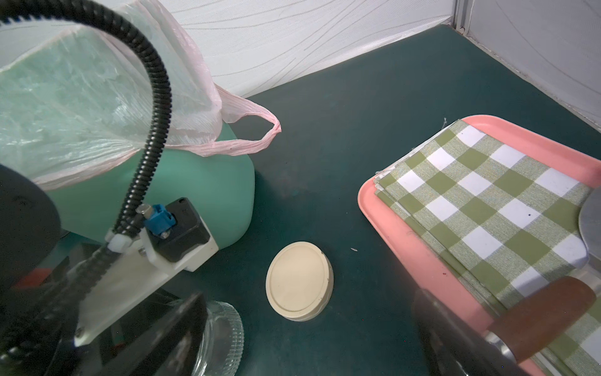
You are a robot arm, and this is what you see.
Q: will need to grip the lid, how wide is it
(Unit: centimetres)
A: 8.1cm
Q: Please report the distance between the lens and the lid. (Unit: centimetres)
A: 24.4cm
